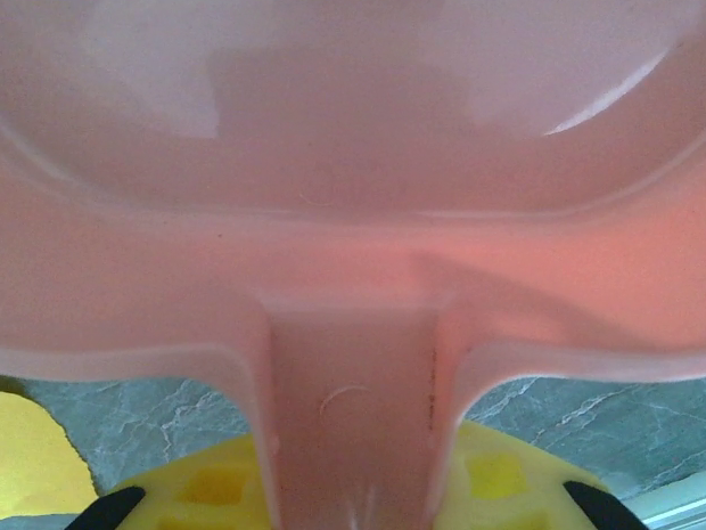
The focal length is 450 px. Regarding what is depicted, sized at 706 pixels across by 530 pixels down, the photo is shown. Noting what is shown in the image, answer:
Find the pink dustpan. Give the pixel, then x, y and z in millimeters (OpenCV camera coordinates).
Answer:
[353,197], at (0, -12, 81)

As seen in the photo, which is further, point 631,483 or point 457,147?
point 631,483

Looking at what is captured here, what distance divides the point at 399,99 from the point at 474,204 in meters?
0.024

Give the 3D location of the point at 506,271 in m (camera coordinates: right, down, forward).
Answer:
(0.024, 0.001, 0.072)

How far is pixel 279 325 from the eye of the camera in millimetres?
61

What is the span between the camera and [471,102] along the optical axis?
7.5 centimetres

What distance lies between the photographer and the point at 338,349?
0.204 feet

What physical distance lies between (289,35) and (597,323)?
6.3cm

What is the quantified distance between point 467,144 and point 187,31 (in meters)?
0.048

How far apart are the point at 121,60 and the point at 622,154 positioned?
8.6 cm

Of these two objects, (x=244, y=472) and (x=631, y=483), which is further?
(x=631, y=483)

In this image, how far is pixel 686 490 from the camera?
0.169 metres

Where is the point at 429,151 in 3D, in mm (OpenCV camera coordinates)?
(13, -20, 78)

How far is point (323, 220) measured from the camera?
0.081 metres

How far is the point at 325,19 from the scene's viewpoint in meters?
0.068

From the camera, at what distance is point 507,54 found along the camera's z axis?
0.235 ft

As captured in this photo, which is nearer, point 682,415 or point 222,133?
point 222,133

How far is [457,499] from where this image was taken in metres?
0.064
